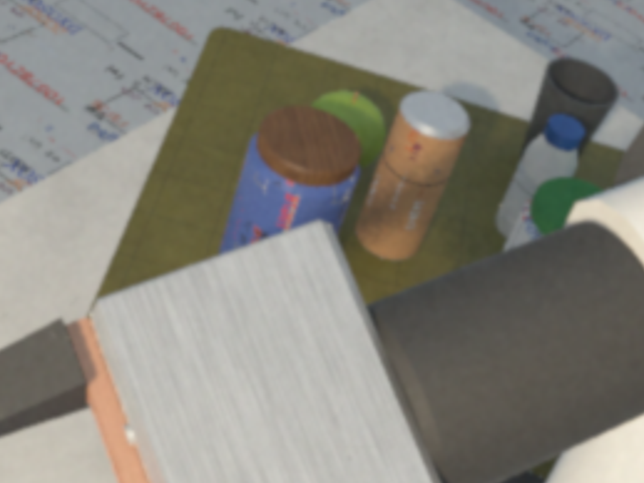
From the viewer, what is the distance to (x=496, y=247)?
1063 mm

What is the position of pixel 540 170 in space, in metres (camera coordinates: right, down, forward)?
(0.173, -0.056, 1.023)

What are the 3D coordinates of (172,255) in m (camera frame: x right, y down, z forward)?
(-0.107, 0.009, 0.970)

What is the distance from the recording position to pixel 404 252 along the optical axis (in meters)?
1.01

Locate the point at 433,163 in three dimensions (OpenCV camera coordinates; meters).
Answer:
(0.082, -0.057, 0.948)

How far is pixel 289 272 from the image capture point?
1.073ft

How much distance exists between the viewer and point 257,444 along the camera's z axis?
12.36 inches

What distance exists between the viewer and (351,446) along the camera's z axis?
0.32 m

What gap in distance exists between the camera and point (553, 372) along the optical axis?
0.33m

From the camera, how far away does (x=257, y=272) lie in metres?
0.33

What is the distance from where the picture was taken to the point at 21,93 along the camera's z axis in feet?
6.99

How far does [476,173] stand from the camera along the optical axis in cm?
112.6
